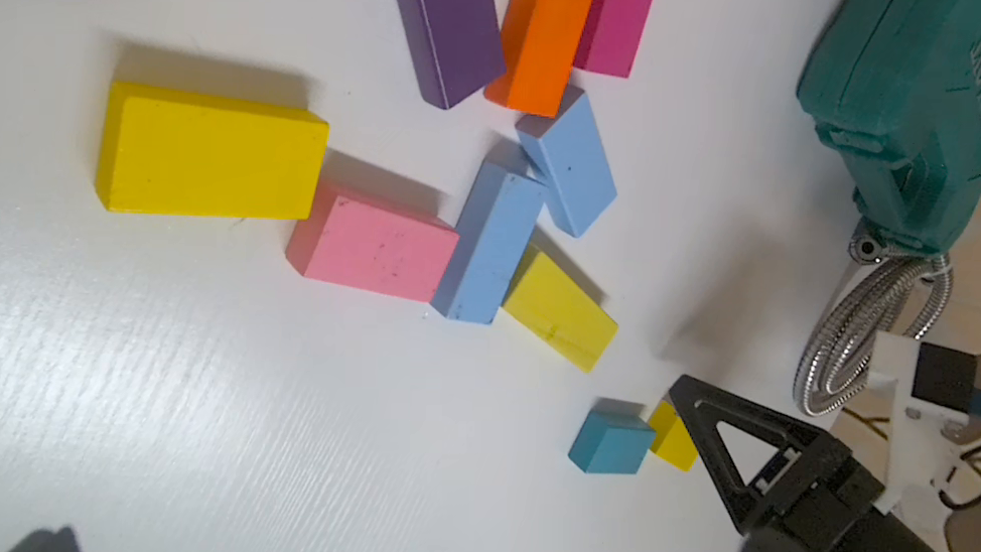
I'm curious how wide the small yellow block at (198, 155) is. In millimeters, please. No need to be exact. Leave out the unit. 31
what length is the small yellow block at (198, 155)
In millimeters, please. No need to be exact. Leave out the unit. 60
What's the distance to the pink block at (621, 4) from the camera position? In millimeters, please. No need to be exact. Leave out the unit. 260
